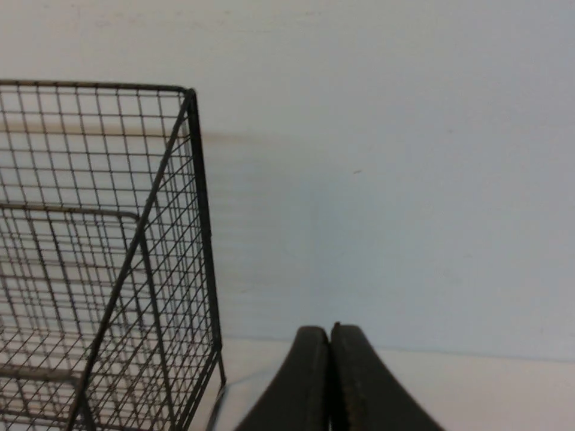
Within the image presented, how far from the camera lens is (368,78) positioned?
36.8 centimetres

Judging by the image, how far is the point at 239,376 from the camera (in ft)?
1.51

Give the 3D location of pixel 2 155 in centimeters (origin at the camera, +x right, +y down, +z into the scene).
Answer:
(-21.6, -4.5, 42.6)

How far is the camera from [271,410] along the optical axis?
81 millimetres

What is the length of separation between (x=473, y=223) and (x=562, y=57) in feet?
0.43

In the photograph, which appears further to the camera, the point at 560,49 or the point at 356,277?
the point at 356,277

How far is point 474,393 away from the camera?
44.0 centimetres

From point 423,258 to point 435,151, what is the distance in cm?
9.4

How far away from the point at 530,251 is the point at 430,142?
120 millimetres

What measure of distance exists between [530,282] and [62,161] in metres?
0.38

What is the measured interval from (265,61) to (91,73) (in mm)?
123

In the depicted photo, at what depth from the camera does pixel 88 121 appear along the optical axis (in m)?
0.40

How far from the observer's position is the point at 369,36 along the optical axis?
35.5 cm

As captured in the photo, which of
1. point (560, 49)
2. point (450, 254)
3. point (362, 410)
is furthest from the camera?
point (450, 254)

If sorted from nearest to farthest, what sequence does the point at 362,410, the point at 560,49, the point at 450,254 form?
1. the point at 362,410
2. the point at 560,49
3. the point at 450,254

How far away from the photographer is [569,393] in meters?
0.44

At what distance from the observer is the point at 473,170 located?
1.280 ft

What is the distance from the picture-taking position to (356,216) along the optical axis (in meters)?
0.42

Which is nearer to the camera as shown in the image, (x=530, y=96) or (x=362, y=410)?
(x=362, y=410)

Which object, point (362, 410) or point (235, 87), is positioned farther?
point (235, 87)

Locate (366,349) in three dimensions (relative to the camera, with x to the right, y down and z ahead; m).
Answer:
(0.015, 0.025, 0.100)

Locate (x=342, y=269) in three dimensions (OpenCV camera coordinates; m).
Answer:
(0.046, 0.045, 0.452)

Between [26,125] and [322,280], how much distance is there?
257 mm
